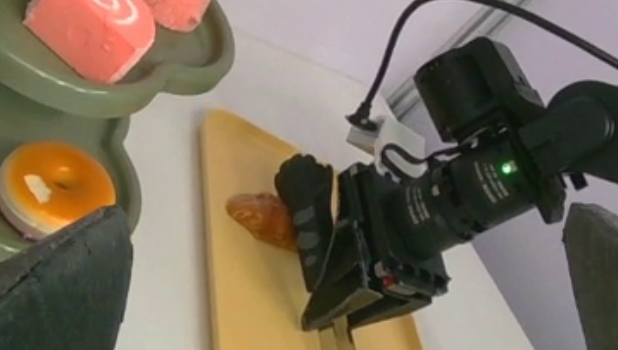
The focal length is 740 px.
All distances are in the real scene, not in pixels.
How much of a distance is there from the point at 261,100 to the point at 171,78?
1.202 ft

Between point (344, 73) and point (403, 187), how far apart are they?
0.491m

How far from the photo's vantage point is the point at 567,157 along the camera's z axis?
44.9 cm

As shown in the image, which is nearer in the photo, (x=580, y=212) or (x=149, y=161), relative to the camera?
(x=580, y=212)

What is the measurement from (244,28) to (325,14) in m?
0.105

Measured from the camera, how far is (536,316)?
2.940ft

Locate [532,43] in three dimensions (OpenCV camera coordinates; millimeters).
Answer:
(301, -177, 972)

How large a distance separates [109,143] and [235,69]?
268 millimetres

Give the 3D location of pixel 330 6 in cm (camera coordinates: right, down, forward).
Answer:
(2.7, -20.7, 89.5)

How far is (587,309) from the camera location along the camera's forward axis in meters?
0.135

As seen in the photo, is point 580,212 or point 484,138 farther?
point 484,138

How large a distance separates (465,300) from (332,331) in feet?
0.916

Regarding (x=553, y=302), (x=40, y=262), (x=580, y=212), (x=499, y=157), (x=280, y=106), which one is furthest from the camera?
(x=553, y=302)

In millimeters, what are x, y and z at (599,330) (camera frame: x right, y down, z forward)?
(51, 27, 129)

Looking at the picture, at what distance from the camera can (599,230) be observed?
0.129 metres

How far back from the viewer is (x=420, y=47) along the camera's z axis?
1.018 meters

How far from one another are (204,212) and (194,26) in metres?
0.170

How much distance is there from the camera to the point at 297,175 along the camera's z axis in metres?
0.610

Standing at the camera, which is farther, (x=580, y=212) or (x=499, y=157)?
(x=499, y=157)

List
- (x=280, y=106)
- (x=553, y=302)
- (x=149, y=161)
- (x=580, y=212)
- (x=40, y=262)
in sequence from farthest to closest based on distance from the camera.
(x=553, y=302)
(x=280, y=106)
(x=149, y=161)
(x=580, y=212)
(x=40, y=262)

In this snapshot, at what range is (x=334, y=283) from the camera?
553 mm

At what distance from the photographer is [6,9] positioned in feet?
1.216

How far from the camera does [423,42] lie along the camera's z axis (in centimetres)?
101.1
